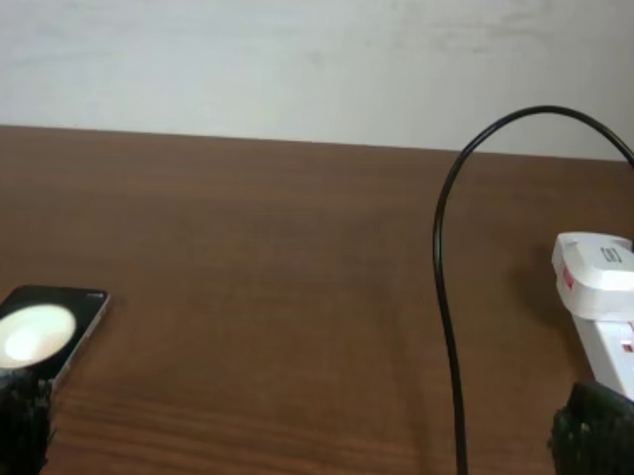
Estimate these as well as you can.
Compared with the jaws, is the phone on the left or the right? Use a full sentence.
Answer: To line up with the phone, the gripper must shift left.
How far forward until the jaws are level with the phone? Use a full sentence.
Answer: The axial distance from the jaws to the phone is 0.213 m.
